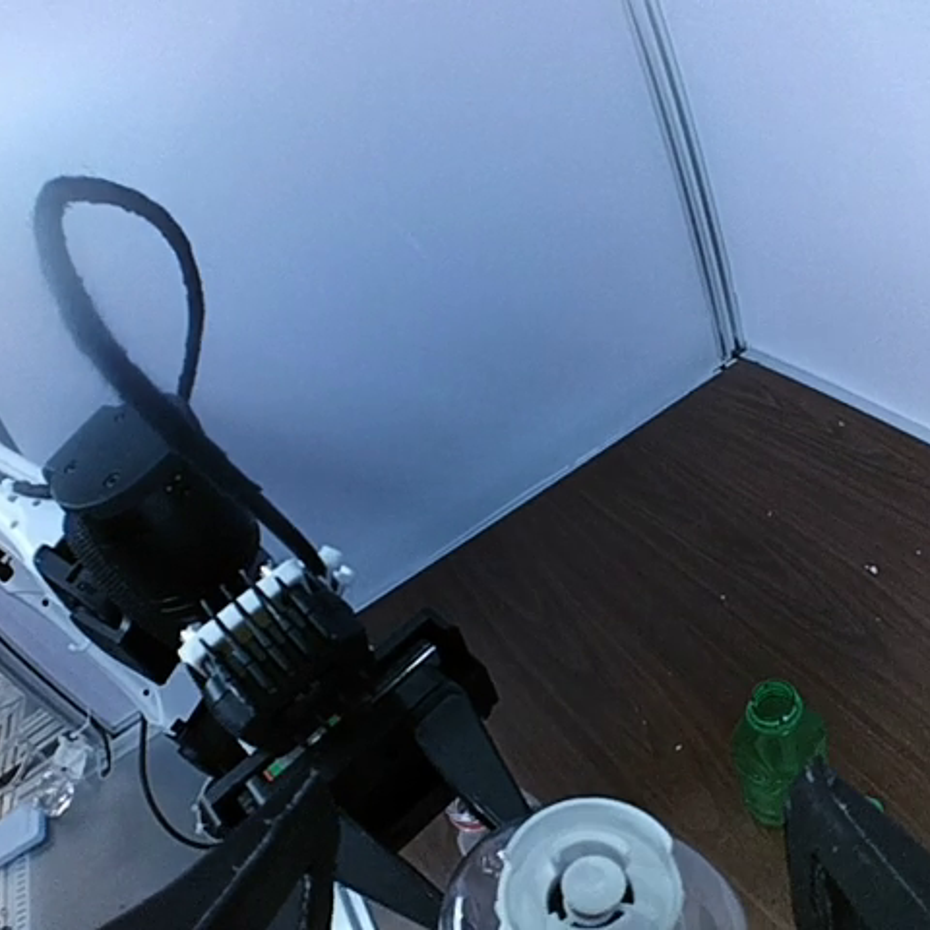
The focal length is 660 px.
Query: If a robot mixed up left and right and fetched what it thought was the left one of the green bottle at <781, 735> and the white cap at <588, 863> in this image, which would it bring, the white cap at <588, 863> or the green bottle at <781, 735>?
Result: the green bottle
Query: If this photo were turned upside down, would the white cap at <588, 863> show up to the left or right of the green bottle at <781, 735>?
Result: right
